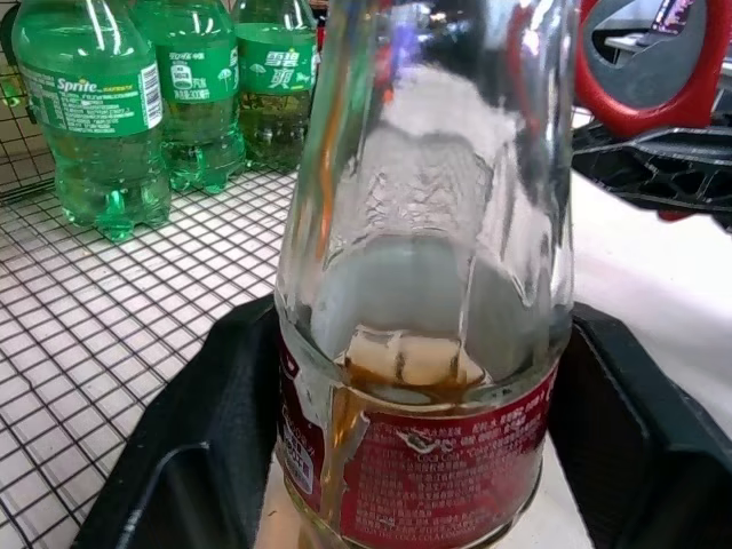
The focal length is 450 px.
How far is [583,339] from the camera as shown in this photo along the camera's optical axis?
0.235 ft

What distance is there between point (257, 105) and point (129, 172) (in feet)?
0.368

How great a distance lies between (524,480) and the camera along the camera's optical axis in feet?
0.249

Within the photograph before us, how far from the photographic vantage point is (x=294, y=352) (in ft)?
0.231

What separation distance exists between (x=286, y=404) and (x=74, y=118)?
223mm

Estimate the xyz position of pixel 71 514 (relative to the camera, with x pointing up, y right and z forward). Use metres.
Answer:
(-0.077, -0.095, 0.143)

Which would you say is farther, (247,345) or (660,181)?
(660,181)

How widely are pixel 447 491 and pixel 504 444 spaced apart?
0.011 m

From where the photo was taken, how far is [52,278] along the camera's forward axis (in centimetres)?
24.0

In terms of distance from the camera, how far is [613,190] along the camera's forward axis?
134 mm

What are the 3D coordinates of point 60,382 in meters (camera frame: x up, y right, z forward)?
(-0.044, -0.127, 0.184)

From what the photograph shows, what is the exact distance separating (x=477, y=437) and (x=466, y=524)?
0.057ft

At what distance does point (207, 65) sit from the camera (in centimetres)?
27.2

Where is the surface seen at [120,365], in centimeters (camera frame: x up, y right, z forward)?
(-3.9, -10.7, 19.5)

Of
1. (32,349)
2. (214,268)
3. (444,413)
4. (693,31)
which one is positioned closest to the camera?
(444,413)

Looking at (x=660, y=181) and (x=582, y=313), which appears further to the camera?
(x=660, y=181)

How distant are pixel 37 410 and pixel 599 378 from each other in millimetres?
198

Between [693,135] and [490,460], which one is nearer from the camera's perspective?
[490,460]

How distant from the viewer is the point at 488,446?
66 millimetres

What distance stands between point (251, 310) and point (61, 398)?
148 mm

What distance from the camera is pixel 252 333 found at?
2.95 inches

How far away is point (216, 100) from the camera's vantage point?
0.288 m

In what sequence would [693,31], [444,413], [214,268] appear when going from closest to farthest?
[444,413] → [693,31] → [214,268]
